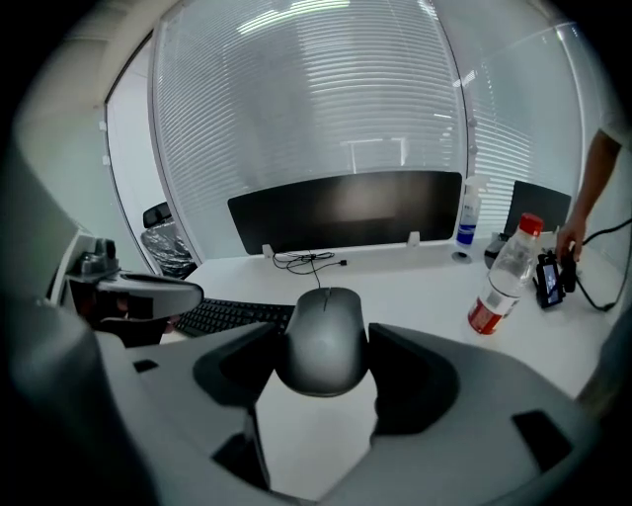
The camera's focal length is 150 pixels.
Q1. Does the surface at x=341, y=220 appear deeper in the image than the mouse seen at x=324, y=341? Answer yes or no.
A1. Yes.

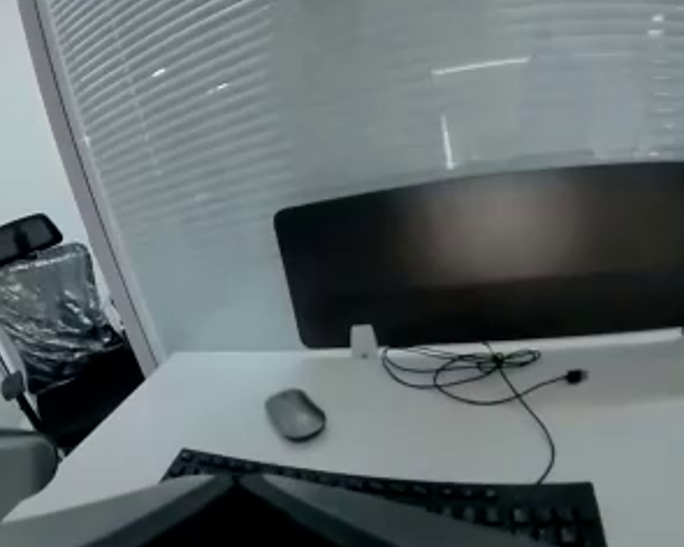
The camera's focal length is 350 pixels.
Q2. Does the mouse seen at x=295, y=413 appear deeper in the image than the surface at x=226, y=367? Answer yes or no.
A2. No.

